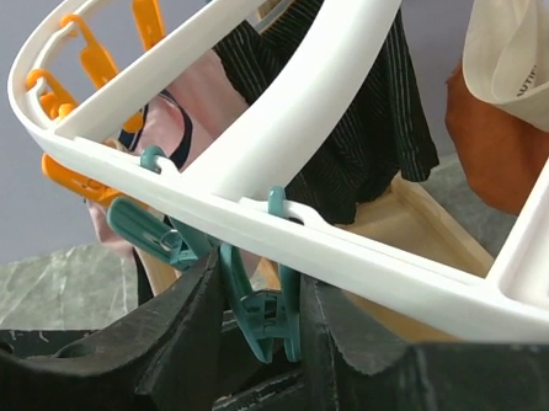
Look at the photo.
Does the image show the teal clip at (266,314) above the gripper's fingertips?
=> No.
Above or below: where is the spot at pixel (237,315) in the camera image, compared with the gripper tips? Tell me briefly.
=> The spot at pixel (237,315) appears below the gripper tips in the camera image.
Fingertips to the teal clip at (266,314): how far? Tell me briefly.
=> The teal clip at (266,314) is located 0.017 metres from the end effector's fingertips.
